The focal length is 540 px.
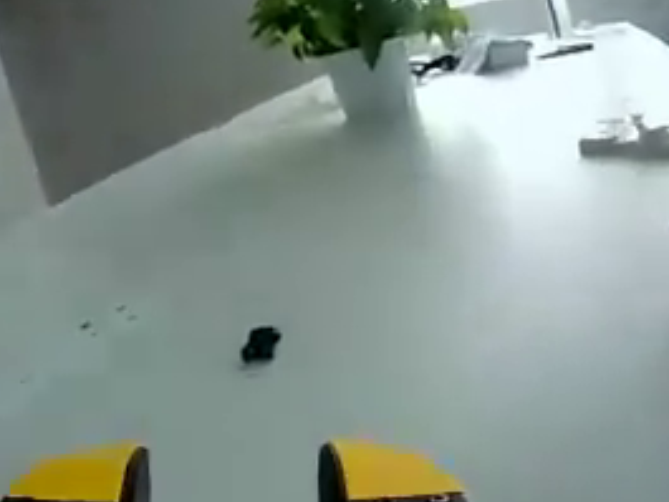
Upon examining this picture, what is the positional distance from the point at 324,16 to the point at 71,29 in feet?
8.12

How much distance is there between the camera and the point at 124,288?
48.9 cm

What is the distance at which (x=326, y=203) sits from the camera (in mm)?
574

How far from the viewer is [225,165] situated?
0.90 metres

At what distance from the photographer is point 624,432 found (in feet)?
0.66

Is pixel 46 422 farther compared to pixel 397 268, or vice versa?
pixel 397 268

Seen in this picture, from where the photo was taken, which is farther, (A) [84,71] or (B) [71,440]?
(A) [84,71]

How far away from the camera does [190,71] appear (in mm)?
2468

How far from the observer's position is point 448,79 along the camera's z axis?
43.64 inches

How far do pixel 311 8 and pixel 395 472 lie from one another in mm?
856

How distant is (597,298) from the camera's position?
294mm

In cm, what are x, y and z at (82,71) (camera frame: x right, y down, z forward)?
(-142.1, -102.6, 269.8)

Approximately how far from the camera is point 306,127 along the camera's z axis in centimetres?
101.6

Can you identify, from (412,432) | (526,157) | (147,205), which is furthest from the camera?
(147,205)

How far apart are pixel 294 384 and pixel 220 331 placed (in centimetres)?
9.7

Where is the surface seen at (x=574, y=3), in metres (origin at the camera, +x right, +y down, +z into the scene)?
(0.994, -0.916, 1.803)

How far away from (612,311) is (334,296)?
0.19 m
